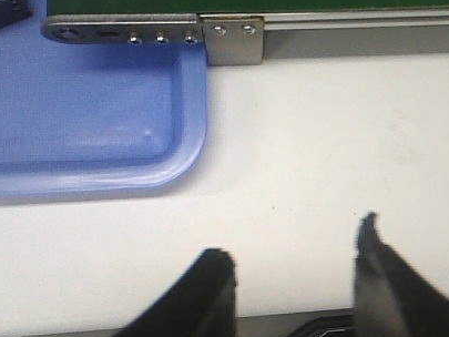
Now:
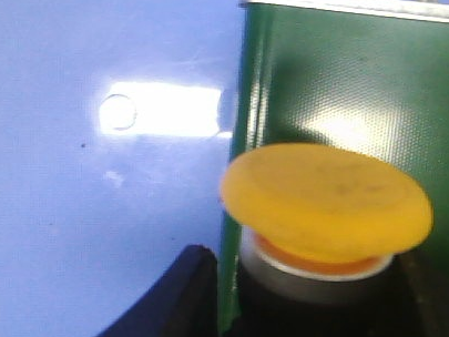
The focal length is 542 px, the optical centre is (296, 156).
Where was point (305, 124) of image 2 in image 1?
out of view
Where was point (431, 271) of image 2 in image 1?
on the gripper
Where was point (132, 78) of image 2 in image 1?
out of view
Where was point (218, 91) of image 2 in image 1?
out of view
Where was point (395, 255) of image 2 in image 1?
out of view
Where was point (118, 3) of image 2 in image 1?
out of view
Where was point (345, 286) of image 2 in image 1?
out of view
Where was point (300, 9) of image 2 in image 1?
out of view
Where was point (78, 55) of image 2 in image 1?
out of view
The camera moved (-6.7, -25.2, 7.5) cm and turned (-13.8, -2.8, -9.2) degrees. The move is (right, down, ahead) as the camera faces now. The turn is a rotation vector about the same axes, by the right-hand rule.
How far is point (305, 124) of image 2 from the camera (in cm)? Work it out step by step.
Same point in image 1: out of view, so can't triangulate
Estimated depth ≈ 17.2 cm
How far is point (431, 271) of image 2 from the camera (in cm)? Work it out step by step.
Same point in image 1: it moves with the camera, so can't triangulate
Estimated depth ≈ 10.7 cm
